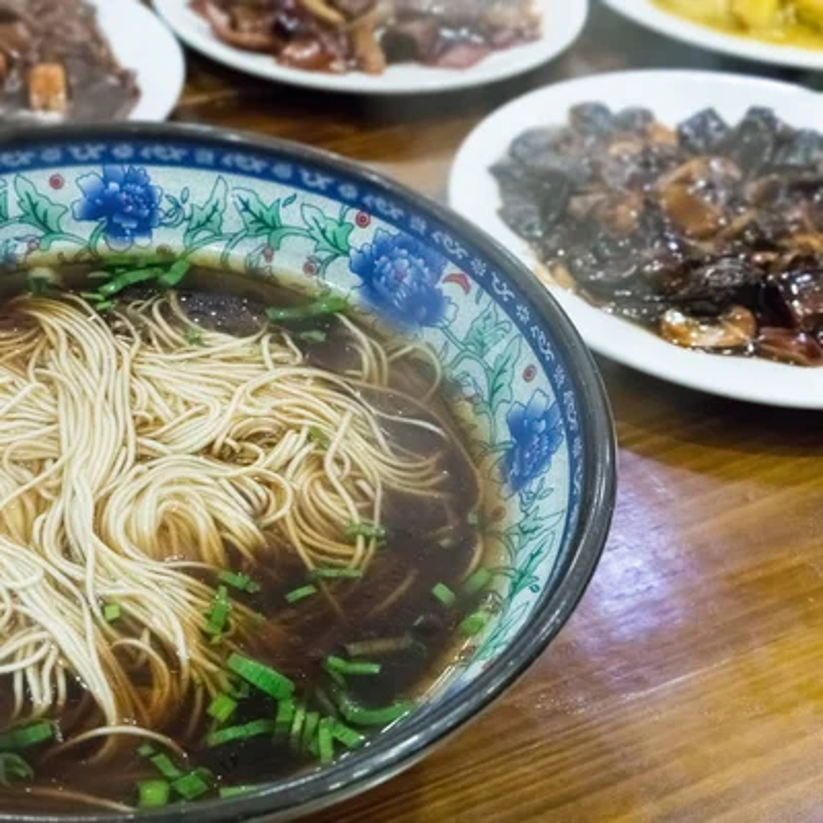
| length (the chopped green onion at pixel (x=309, y=309)) (cm) | 2.0 |
